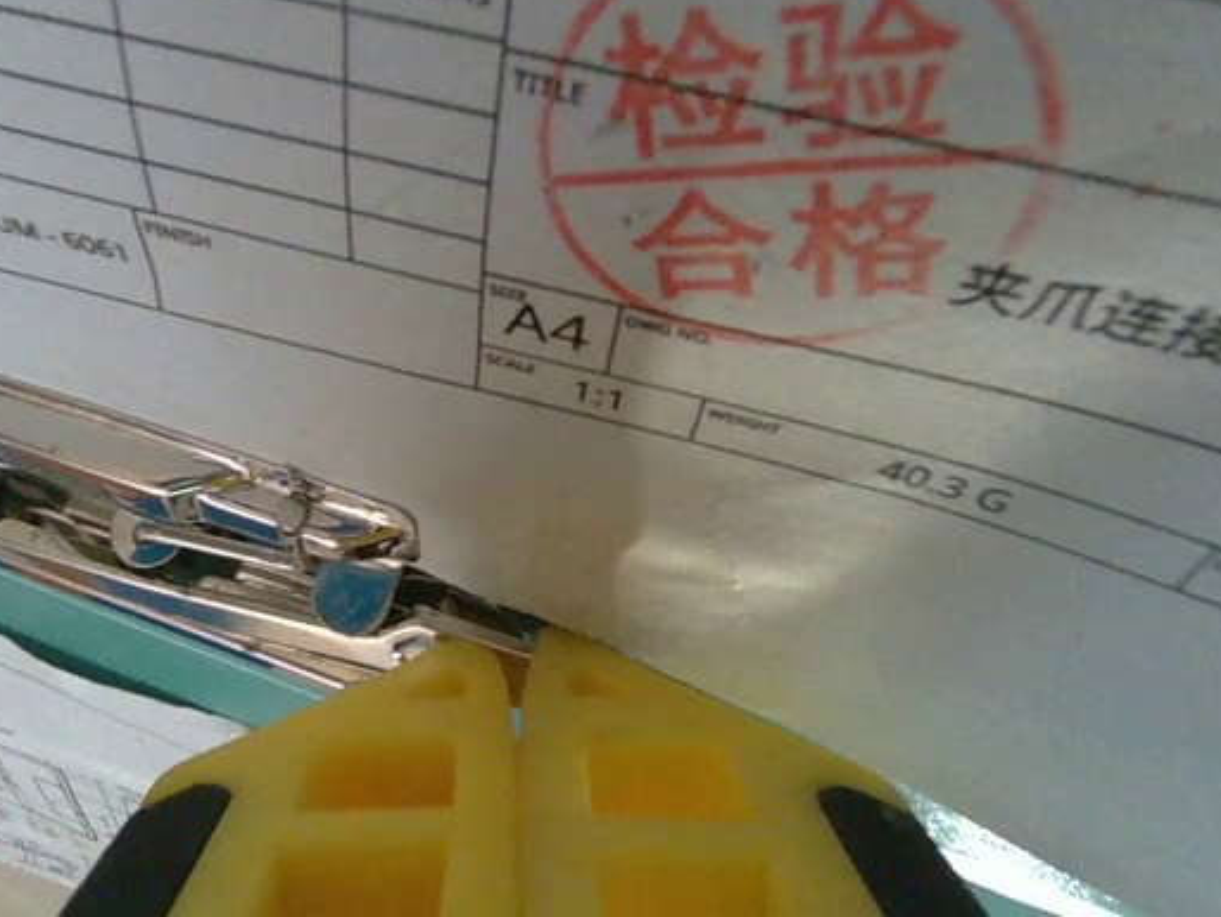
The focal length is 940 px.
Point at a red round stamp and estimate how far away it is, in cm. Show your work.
Position in the image: (782, 162)
Edge pixels: (540, 124), (1063, 124)
Span in pixels = 1063 − 540 = 523 px
True span ≈ 2.5 cm
Depth = focal length × true span / span in pixels = 940 × 2.5 / 523 = 4.5 cm
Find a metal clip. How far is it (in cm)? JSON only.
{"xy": [226, 547], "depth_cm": 9.3}
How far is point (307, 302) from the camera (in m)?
0.066
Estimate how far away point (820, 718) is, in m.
0.082
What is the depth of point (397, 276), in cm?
6.1
